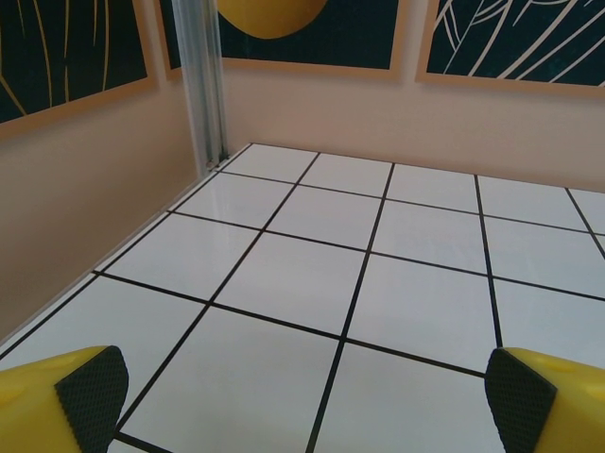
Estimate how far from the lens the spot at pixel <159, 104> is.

42.4 cm

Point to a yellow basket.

not found

